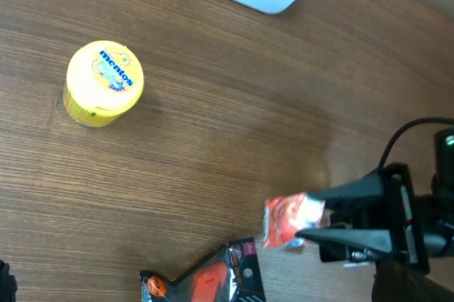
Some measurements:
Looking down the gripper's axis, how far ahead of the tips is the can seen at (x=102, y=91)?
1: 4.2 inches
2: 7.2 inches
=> 2
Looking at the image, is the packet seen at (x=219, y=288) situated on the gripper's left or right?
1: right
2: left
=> 1
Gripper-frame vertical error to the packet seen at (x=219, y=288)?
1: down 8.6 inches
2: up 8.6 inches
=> 1
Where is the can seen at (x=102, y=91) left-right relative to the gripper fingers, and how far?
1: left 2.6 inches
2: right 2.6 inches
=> 1
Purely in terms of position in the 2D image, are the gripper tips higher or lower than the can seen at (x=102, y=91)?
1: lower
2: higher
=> 1
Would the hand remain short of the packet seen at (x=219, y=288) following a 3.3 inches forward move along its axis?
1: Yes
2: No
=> 1
